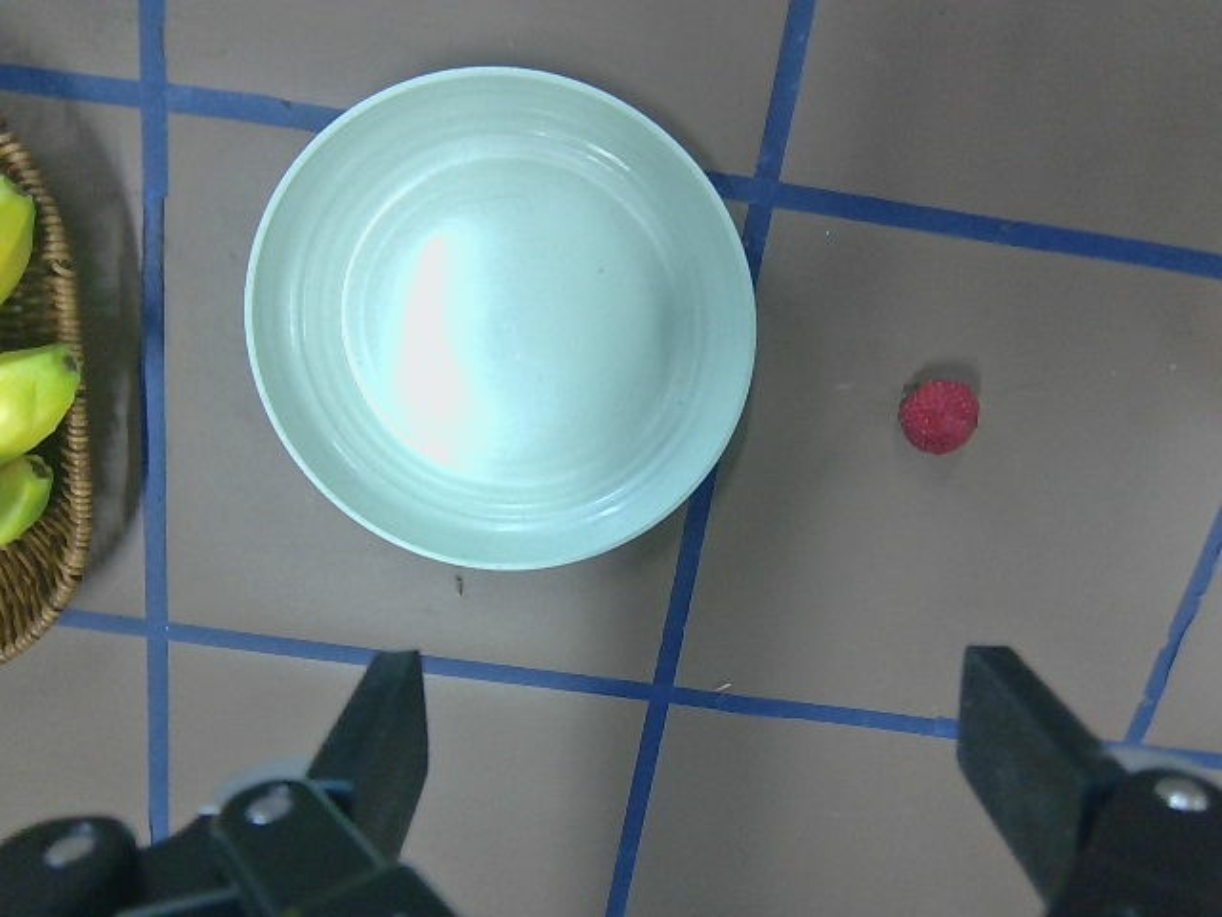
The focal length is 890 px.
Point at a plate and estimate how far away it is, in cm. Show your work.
Location: (503, 300)
Edges: (245, 318), (753, 318)
Span in the image = 753 - 245 = 508 px
True span ≈ 19.7 cm
Distance from the camera = focal length × true span / span in the image = 890 × 19.7 / 508 = 34.5 cm
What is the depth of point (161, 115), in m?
0.345
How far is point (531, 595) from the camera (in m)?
0.417
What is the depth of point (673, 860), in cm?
47.1
